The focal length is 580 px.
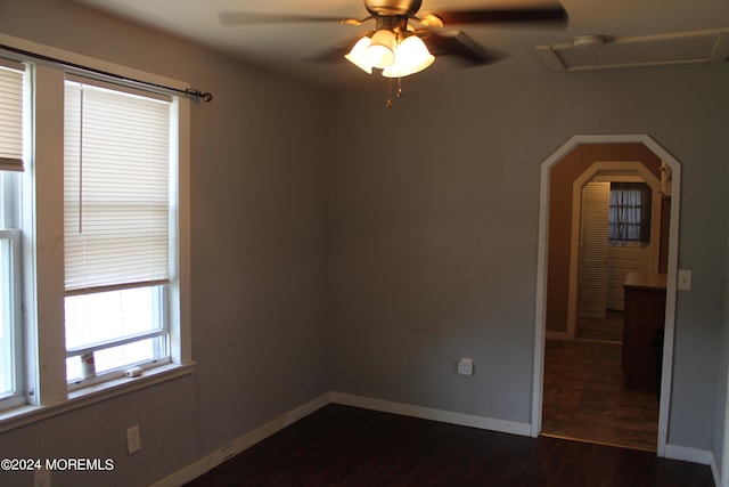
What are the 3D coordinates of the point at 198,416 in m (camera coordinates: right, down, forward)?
(-0.94, 0.98, 3.28)

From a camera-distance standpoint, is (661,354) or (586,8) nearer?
(586,8)

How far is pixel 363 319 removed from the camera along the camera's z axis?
14.6 ft

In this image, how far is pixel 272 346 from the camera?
3.91m

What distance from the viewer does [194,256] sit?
3217 millimetres

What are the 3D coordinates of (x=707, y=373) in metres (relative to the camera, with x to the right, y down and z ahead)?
(2.05, 0.78, 3.47)

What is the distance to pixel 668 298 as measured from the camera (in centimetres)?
354

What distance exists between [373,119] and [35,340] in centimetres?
272

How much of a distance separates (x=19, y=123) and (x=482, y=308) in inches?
115

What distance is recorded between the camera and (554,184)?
23.1 ft

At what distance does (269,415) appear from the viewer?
12.8 feet

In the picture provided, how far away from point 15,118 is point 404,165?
253cm

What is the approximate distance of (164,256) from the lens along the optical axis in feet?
10.1

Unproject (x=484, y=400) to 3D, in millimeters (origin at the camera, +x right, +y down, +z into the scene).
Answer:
(839, 1097, 4055)

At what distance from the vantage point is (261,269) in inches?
148

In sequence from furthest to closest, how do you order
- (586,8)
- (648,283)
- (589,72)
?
(648,283) > (589,72) > (586,8)

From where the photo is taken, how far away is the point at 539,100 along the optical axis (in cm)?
381

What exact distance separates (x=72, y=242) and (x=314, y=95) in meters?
2.18

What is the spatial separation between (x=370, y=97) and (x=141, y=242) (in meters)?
2.10

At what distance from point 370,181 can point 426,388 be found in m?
1.57

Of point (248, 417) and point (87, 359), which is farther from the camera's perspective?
point (248, 417)

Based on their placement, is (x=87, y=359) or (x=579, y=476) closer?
(x=87, y=359)

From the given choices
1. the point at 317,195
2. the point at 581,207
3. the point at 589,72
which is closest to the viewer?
the point at 589,72
